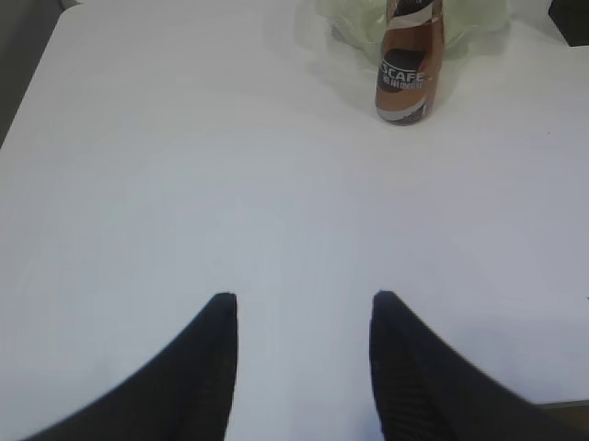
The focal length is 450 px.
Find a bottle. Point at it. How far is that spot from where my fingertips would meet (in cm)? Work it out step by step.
Where the fingertips would meet: pixel (303, 324), depth ≈ 12.0 cm
Bottle: pixel (414, 37), depth ≈ 39.0 cm
Ahead = object depth − fingertip depth = 39.0 − 12.0 = 27.0 cm
Right of the fingertips ≈ 10.0 cm
Down from the fingertips ≈ -17.6 cm
Total distance = √(ahead² + right² + down²) = √(27.0² + 10.0² + (-17.6)²) = 33.7 cm
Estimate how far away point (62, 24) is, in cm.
62.7
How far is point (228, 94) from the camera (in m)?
0.514
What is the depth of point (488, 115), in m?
0.465
